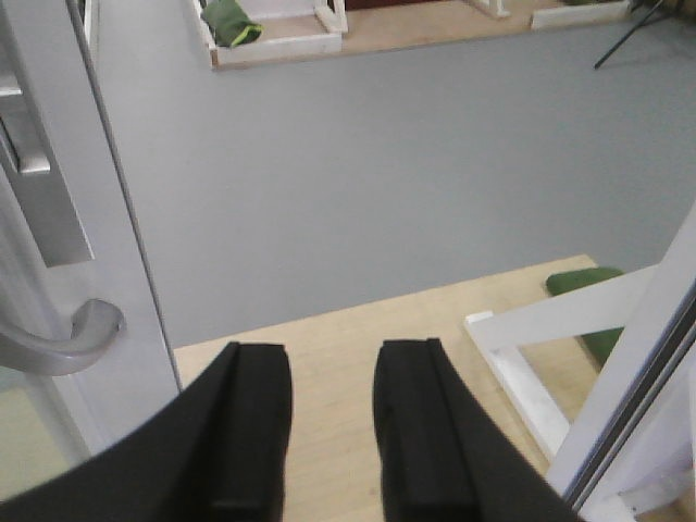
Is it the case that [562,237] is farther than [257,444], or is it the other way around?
[562,237]

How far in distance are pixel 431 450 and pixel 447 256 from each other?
1.503 m

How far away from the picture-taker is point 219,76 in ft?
8.011

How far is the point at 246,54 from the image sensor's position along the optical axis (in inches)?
98.64

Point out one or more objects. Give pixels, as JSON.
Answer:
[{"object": "curved grey pull handle", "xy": [70, 359]}]

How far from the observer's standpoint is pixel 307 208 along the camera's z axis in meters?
1.710

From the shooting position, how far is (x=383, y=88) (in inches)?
93.04

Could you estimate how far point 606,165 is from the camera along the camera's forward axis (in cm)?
191.7

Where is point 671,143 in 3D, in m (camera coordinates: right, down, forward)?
(1.258, -0.353, 2.032)

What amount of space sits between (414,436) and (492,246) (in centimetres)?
156.3

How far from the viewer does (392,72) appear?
248.3cm

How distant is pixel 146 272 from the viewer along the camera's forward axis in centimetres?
36.6

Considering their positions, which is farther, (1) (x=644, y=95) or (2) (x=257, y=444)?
(1) (x=644, y=95)

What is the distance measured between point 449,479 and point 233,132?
82.02 inches

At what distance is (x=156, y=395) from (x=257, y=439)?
0.431 metres

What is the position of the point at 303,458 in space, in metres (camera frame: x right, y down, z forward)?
(-0.062, 0.432, 1.054)

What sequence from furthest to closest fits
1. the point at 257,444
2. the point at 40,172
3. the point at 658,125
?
the point at 658,125 > the point at 40,172 > the point at 257,444

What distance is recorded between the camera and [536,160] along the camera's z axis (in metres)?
1.940
